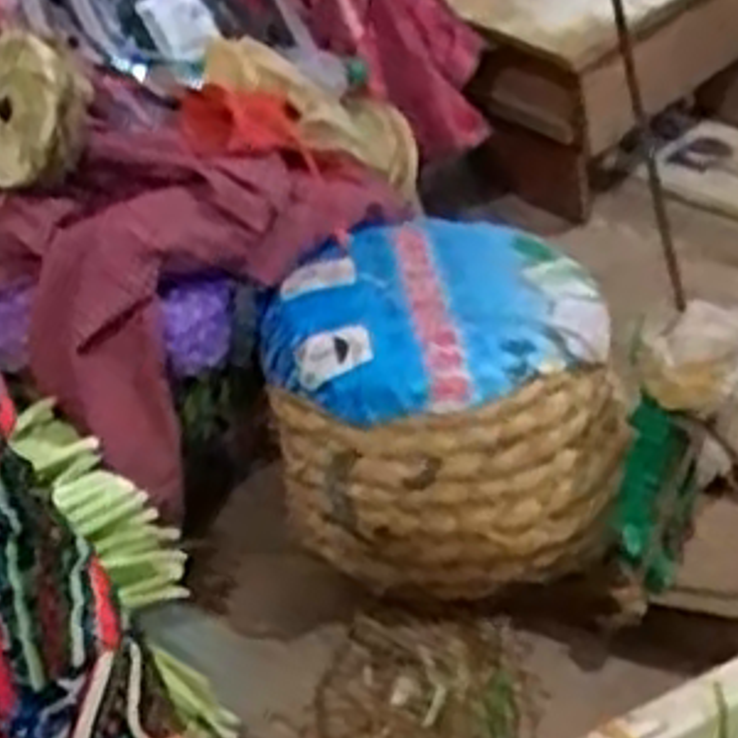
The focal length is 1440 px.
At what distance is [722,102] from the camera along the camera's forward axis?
2.290 meters

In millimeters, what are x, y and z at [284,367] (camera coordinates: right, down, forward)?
(-72, -1, 1230)

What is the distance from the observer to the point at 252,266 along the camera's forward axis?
124.4 cm

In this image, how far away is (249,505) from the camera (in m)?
1.392

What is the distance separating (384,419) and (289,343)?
0.121 metres

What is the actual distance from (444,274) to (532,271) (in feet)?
0.269

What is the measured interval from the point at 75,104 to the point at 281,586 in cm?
47.0

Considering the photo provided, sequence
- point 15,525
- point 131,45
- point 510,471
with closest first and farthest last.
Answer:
point 15,525 < point 510,471 < point 131,45

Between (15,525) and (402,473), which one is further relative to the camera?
(402,473)

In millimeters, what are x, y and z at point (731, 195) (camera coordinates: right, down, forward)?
(505, -242, 1987)

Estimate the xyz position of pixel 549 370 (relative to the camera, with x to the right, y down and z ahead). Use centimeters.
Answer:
(14.9, 0.1, 117.9)

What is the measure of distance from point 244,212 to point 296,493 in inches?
9.97

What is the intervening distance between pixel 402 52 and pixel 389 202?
0.307 metres

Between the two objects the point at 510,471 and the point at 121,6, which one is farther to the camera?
the point at 121,6

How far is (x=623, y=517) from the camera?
1.278 meters

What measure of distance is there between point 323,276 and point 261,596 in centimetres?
30.5

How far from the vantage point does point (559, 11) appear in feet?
5.809

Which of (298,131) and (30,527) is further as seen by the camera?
(298,131)

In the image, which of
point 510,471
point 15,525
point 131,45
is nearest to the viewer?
point 15,525

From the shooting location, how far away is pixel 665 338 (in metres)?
1.178

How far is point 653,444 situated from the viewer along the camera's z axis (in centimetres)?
124.5

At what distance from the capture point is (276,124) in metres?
1.292

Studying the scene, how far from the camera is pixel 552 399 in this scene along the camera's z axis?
1197 mm
